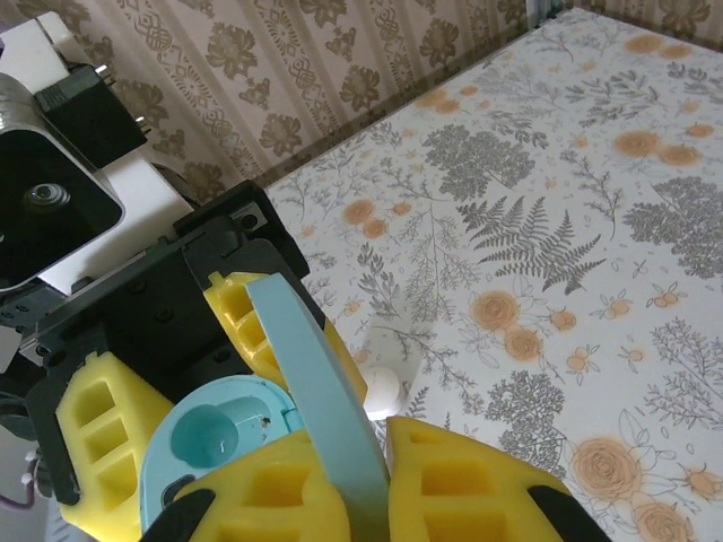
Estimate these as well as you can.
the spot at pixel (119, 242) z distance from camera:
150 millimetres.
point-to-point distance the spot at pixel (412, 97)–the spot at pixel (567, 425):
571 millimetres.
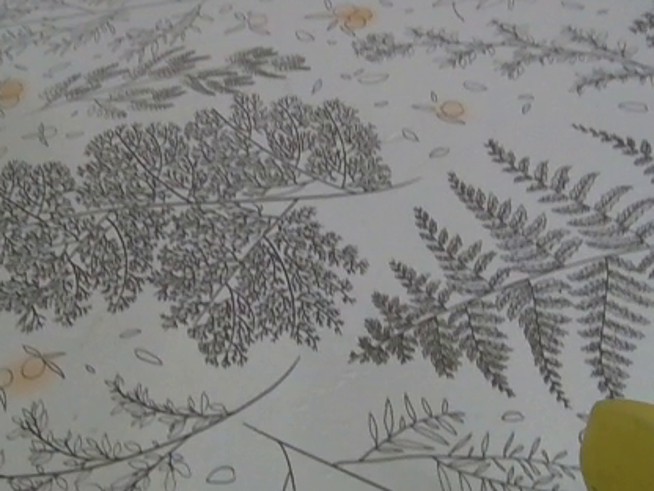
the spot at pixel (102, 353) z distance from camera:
169 millimetres.
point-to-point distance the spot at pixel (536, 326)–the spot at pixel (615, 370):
21 millimetres.
